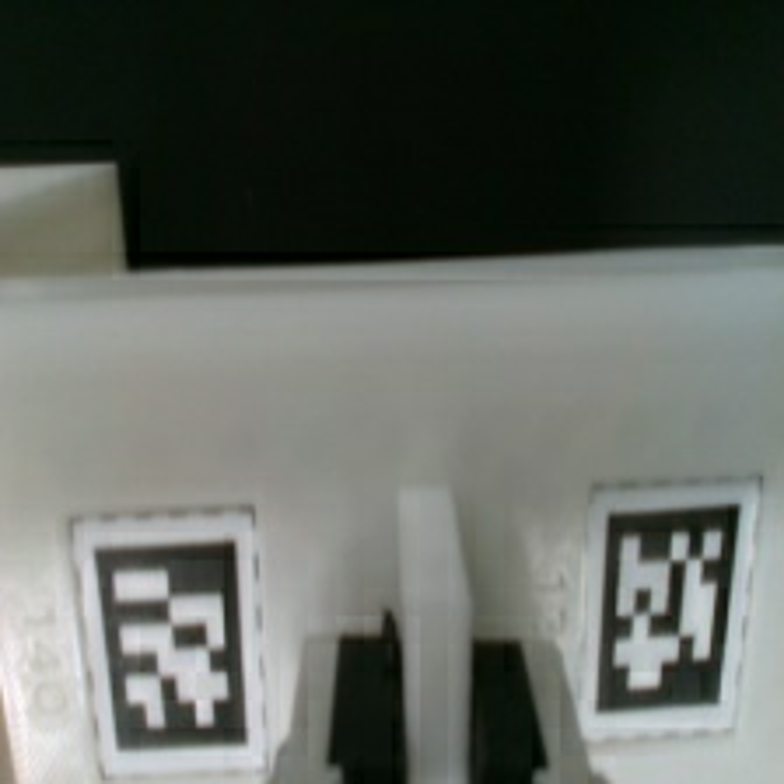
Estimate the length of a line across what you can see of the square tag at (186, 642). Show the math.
Real size ≈ 2.5 cm
Opposite edges: (90, 647), (258, 639)
Size in the image = √((258 - 90)² + (647 - 639)²) = 168 px
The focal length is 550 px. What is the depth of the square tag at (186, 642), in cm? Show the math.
Depth = focal length × real size / size in the image = 550 × 2.5 / 168 = 8.2 cm
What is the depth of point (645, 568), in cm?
8.4
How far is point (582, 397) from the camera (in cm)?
7.9
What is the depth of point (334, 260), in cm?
13.3
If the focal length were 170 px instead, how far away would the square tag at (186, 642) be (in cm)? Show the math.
Depth = focal length × real size / size in the image = 170 × 2.5 / 168 = 2.5 cm
